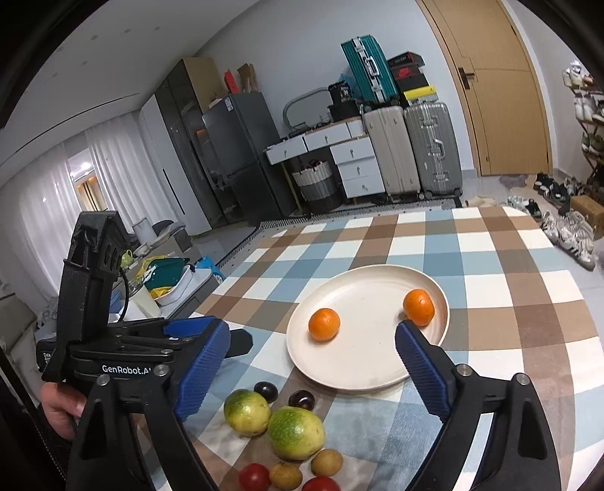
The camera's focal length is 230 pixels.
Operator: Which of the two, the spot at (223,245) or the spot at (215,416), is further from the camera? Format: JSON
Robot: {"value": "spot at (223,245)"}
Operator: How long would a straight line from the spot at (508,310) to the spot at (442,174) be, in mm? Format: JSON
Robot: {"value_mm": 1595}
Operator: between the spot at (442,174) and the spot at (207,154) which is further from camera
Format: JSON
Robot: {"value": "spot at (207,154)"}
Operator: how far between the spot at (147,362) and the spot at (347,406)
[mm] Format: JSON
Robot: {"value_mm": 182}
